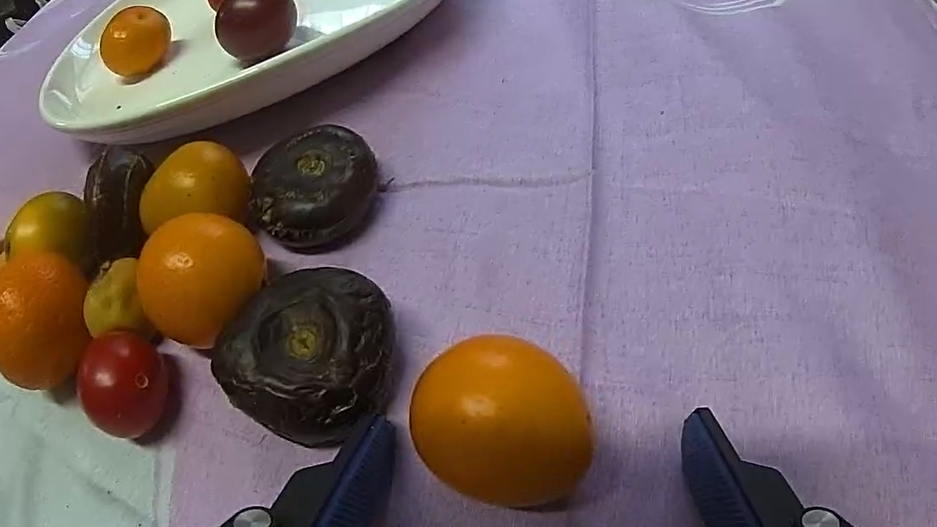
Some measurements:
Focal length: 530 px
Prompt: Pushing the smooth orange fruit at 501,421 away from the dark wrinkled fruit at 305,364: left or right, camera view? Format: JSON
Response: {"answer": "right"}

Prompt: Should a person facing the camera turn left to look at the dark wrinkled fruit at 305,364? Format: JSON
Response: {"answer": "no"}

